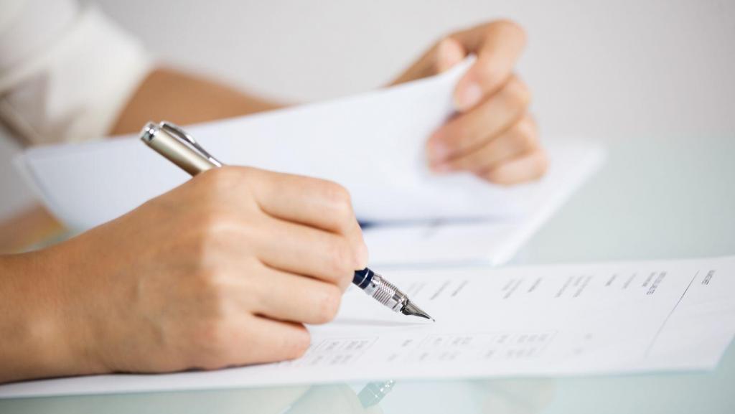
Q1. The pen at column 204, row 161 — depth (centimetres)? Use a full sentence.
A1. The pen at column 204, row 161 sits 45.5 cm from the camera.

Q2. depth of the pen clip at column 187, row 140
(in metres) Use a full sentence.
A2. From the viewpoint of this photo, the pen clip at column 187, row 140 is 0.449 m away.

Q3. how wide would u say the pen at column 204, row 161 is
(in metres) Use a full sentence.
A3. The breadth of the pen at column 204, row 161 is about 0.010 m.

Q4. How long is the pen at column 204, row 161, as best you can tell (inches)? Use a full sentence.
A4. The actual length of the pen at column 204, row 161 is close to 5.1 in.

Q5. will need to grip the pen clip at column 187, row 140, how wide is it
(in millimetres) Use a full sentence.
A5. The width of the pen clip at column 187, row 140 is 3 mm.

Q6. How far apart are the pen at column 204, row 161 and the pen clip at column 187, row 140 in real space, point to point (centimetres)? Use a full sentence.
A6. Measured in 3D, the distance from the pen at column 204, row 161 to the pen clip at column 187, row 140 is 1.1 cm.

